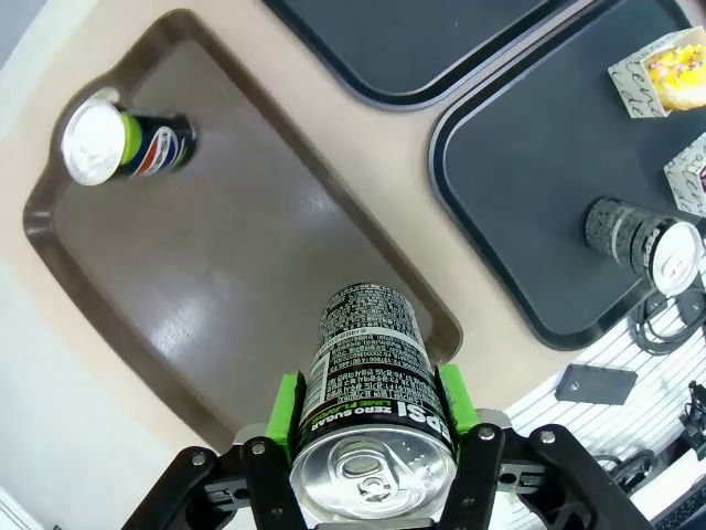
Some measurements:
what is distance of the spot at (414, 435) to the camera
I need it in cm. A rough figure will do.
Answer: ~10cm
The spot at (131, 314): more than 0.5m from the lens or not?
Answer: no
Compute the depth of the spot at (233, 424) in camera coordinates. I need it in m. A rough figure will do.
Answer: ~0.40m
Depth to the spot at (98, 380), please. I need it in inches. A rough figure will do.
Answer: ~16in
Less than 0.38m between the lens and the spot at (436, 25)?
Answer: yes
